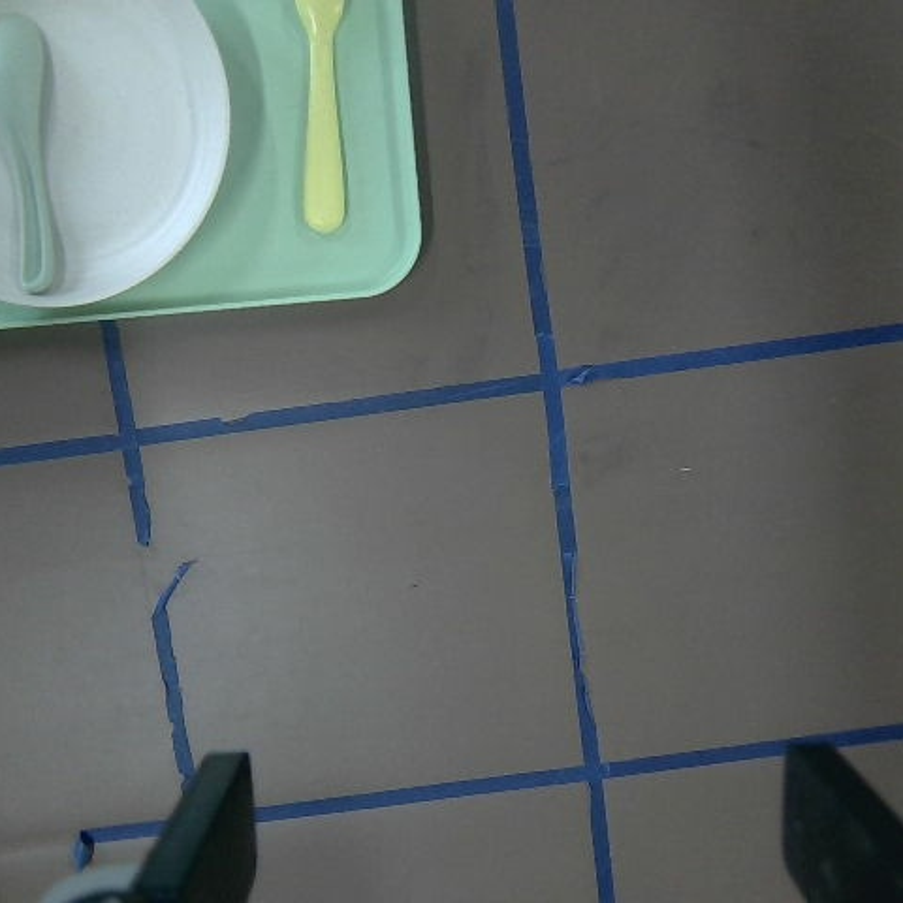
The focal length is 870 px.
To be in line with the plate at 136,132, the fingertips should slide 0.186 m to the left.
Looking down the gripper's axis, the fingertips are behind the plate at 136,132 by 0.338 m.
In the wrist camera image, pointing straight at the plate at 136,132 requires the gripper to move up.
